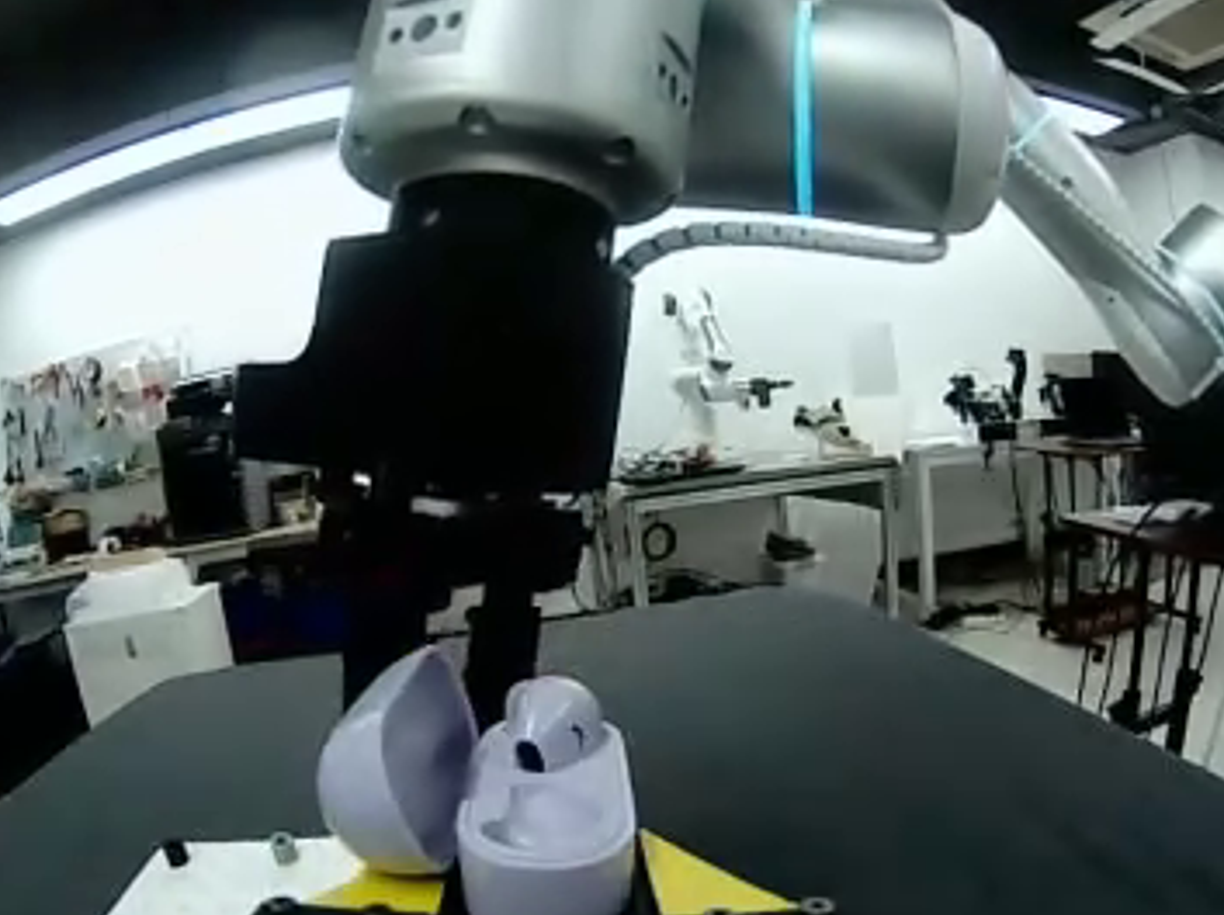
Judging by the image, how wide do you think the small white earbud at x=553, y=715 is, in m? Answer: Close to 0.014 m.
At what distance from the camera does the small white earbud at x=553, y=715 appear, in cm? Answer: 10.5 cm from the camera.
